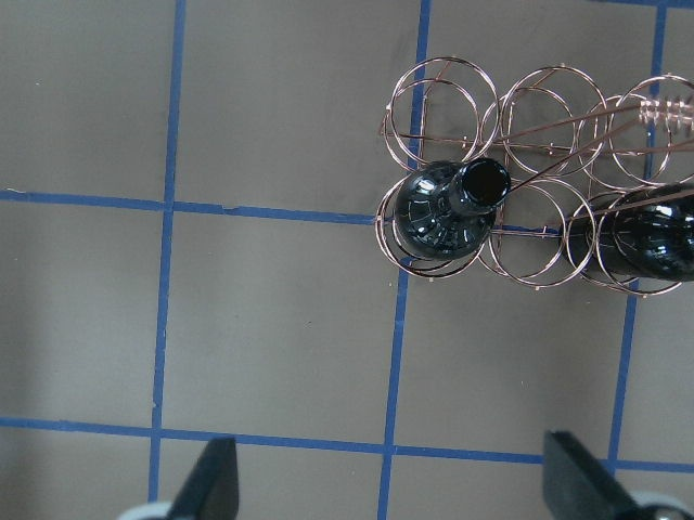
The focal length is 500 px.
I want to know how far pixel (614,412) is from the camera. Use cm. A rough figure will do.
The range from the camera to pixel (614,412) is 53 cm.
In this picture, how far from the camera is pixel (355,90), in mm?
The distance between the lens and pixel (355,90) is 503 mm.
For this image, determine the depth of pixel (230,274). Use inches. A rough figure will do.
Measured from the camera, pixel (230,274) is 20 in away.
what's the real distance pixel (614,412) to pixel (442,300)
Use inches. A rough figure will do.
As the crow flies, pixel (614,412) to pixel (442,300) is 9 in.
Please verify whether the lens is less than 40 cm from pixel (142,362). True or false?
False.
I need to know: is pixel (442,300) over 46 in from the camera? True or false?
False.
